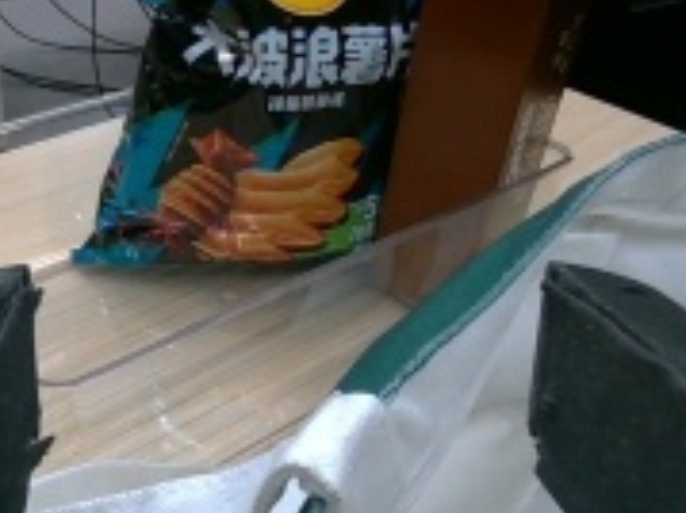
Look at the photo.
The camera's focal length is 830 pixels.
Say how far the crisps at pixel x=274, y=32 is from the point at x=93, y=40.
I'd say 1.931 m.
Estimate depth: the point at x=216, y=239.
0.365 m or so.
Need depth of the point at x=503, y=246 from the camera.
0.197 m.
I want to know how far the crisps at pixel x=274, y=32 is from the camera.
0.311 m, roughly.
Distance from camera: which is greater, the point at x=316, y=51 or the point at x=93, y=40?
My answer is the point at x=93, y=40.
